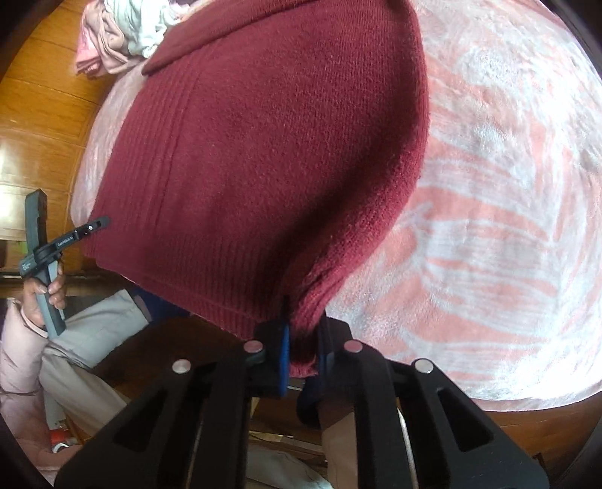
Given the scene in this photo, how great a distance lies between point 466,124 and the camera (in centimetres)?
10.7

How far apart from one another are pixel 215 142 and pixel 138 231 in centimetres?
14.6

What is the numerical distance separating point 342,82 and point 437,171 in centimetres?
9.4

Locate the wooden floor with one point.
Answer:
(41, 112)

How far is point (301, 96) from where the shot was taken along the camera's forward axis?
0.494 ft

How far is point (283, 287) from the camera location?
137 mm

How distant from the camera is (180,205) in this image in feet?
0.64

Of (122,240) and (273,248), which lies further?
(122,240)

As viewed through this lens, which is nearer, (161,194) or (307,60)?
(307,60)

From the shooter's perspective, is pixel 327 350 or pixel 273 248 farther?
pixel 273 248

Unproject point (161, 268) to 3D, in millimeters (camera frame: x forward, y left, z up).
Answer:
(199, 139, -22)

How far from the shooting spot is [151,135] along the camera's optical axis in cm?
24.3

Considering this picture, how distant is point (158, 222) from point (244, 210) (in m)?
0.12

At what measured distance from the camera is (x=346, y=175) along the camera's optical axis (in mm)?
134

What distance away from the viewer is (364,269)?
131mm

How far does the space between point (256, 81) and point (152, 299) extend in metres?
0.47

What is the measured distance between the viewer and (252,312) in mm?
153

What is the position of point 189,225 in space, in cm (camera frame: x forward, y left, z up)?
(18.6, 10.0, 1.9)
